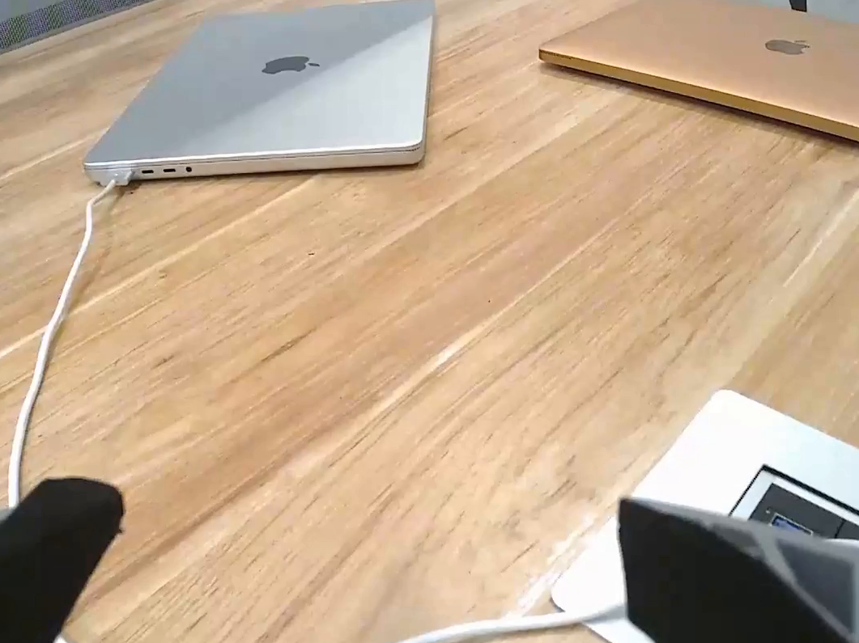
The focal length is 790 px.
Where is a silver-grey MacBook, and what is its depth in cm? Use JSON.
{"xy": [317, 88], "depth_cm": 55.8}
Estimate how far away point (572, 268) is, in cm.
38.0
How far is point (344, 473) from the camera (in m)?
0.292
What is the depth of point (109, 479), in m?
0.300
